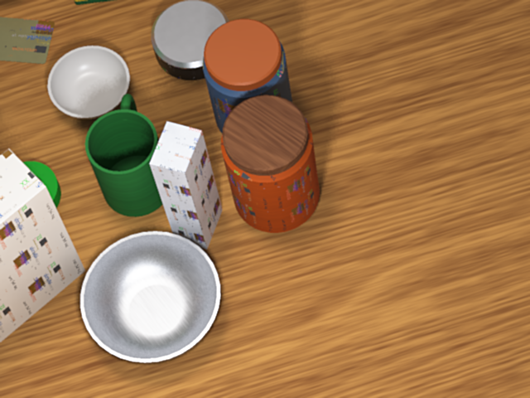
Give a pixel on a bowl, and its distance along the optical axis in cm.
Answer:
(150,297), 162.9 cm

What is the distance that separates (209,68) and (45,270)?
25.3 cm

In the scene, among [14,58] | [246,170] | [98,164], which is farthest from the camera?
[14,58]

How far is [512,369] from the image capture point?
1567 millimetres

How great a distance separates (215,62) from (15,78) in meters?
0.28

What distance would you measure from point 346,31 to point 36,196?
43.6 centimetres

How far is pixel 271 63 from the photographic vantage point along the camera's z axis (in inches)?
62.55

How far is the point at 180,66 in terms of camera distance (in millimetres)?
1711

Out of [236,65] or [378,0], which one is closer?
[236,65]

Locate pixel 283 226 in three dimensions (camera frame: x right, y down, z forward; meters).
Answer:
(0.019, 0.028, 1.634)

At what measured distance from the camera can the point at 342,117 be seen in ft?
5.59

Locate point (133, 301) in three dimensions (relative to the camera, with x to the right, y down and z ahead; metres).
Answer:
(-0.131, 0.102, 1.628)

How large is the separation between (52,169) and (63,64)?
116 mm

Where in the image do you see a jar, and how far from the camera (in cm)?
(271, 163), 152.9 cm

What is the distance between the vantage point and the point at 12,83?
1.76 m

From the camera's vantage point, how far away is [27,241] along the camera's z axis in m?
1.53

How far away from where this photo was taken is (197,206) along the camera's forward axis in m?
1.57

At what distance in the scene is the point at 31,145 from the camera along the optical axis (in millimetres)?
1721
